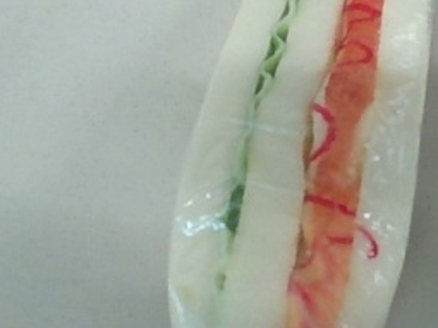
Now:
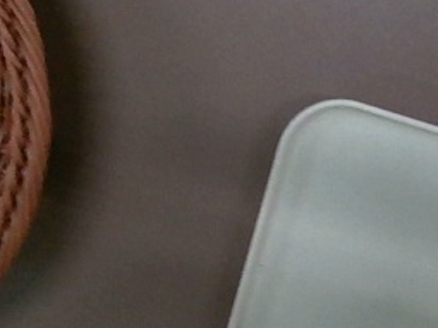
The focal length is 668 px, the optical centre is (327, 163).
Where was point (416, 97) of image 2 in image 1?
out of view
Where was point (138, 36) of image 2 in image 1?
out of view
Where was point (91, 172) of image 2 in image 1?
out of view
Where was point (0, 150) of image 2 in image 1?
out of view
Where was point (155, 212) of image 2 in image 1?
out of view
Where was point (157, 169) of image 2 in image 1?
out of view
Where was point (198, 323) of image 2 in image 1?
out of view
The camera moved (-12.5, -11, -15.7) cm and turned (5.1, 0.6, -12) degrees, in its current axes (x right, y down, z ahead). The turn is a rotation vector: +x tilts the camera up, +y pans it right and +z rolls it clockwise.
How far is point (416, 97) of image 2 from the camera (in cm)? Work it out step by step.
Match in image 1: out of view, so can't triangulate
Depth by eye ≈ 35.0 cm
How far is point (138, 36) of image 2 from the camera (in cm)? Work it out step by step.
Match in image 1: out of view, so can't triangulate
Depth by eye ≈ 36.0 cm
